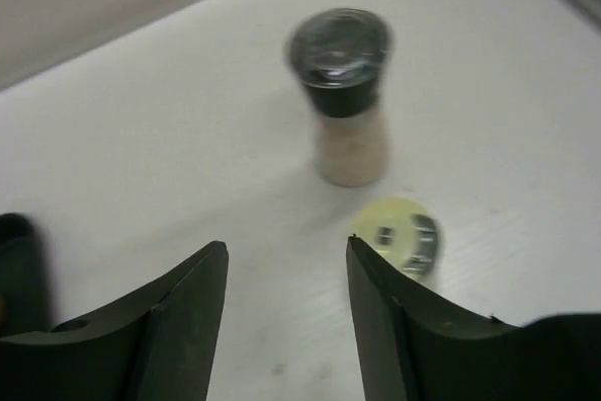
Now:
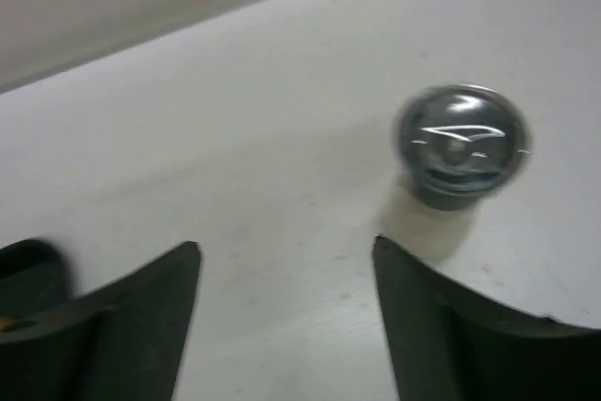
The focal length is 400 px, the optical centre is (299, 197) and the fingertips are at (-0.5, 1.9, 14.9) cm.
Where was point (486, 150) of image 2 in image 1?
[360, 54]
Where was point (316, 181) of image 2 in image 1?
[257, 138]
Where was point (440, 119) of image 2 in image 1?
[322, 36]
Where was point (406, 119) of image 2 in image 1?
[294, 41]
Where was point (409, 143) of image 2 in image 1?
[298, 57]
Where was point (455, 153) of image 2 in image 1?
[338, 60]
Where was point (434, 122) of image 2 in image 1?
[317, 39]
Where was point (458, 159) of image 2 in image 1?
[338, 63]
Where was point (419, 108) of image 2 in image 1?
[304, 31]
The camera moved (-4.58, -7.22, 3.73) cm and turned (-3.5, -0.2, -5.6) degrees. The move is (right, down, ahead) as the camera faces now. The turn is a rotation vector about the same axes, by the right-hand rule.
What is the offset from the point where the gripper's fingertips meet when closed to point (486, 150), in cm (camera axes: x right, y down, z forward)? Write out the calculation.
Same point in image 1: (360, 54)
Lens distortion: small
With the camera's turn undone = (360, 54) rotated by (3.5, 0.2, 5.6) degrees = (378, 33)
Parallax in y = 33 − 150 = -117 px
Pixels from centre = 33 − 197 = -164 px
Depth = (focal length × move down − pixels from centre × move ahead) ÷ parallax = (400 × (-7.22) − (-164) × 3.73) ÷ (-117) = (-2888 − (-611.72)) ÷ (-117) = -2276.28 ÷ (-117) = 19.5 cm
Right of the camera = (x − centre x) × depth ÷ focal length = (486 − 299) × 19.5 ÷ 400 = 9.1 cm
Down from the camera = (y − centre y) × depth ÷ focal length = (150 − 197) × 19.5 ÷ 400 = -2.3 cm
Offset = (right, down, depth) − fingertips = (9.1, -2.3, 19.5) − (-0.5, 1.9, 14.9) = (9.6, -4.2, 4.6) cm
Between the fingers? no
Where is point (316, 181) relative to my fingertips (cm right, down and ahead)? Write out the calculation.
Same point in image 1: (257, 138)
Lens distortion: small
With the camera's turn undone = (257, 138) rotated by (3.5, 0.2, 5.6) degrees = (265, 109)
Parallax in y = 109 − 181 = -72 px
Pixels from centre = 109 − 197 = -88 px
Depth = (focal length × move down − pixels from centre × move ahead) ÷ parallax = (400 × (-7.22) − (-88) × 3.73) ÷ (-72) = (-2888 − (-328.24)) ÷ (-72) = -2559.76 ÷ (-72) = 35.6 cm
Right of the camera = (x − centre x) × depth ÷ focal length = (316 − 299) × 35.6 ÷ 400 = 1.5 cm
Down from the camera = (y − centre y) × depth ÷ focal length = (181 − 197) × 35.6 ÷ 400 = -1.4 cm
Offset = (right, down, depth) − fingertips = (1.5, -1.4, 35.6) − (-0.5, 1.9, 14.9) = (2.0, -3.3, 20.7) cm
Between the fingers? no
